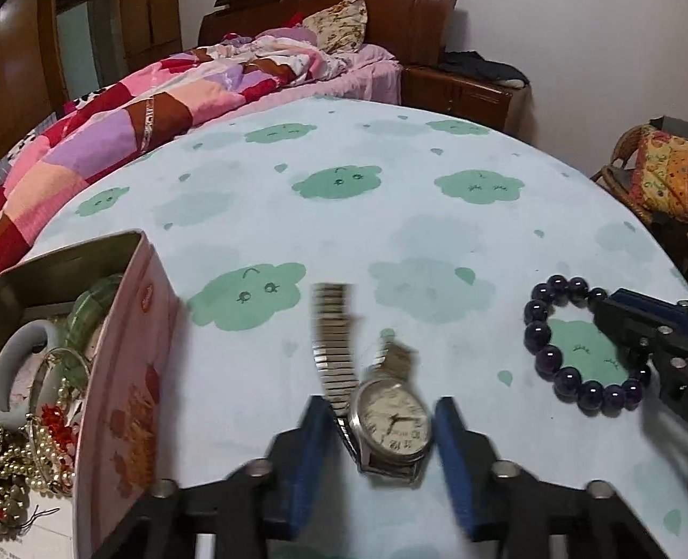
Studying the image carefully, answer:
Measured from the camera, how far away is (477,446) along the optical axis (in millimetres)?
80

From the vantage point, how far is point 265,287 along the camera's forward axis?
0.171m

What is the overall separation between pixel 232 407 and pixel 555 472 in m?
0.135

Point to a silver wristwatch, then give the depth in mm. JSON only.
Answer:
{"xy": [390, 426], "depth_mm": 106}

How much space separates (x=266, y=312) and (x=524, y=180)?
22.5 cm

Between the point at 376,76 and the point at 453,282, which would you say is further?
the point at 376,76

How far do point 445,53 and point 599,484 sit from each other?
1843 mm

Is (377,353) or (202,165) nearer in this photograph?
(377,353)

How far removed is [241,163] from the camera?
268mm

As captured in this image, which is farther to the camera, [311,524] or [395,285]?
[395,285]

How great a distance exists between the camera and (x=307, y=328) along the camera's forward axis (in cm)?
15.1

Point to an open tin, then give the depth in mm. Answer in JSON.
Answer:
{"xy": [125, 327], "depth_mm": 108}

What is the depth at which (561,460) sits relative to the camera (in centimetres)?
9.6

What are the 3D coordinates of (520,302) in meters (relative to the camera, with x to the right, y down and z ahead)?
(0.091, 0.010, 0.154)

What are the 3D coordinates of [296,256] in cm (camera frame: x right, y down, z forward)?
(-2.7, -1.3, 18.6)

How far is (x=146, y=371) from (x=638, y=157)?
1.275 meters

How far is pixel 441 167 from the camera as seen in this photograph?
0.249 m

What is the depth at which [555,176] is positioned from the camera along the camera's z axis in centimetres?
24.1

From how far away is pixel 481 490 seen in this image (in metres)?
0.063
